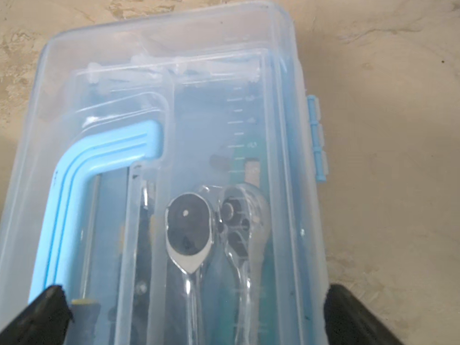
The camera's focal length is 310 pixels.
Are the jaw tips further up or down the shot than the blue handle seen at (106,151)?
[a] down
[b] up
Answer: [a]
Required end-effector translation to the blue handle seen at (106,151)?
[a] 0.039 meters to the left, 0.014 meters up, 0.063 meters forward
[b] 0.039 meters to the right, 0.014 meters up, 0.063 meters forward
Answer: [a]
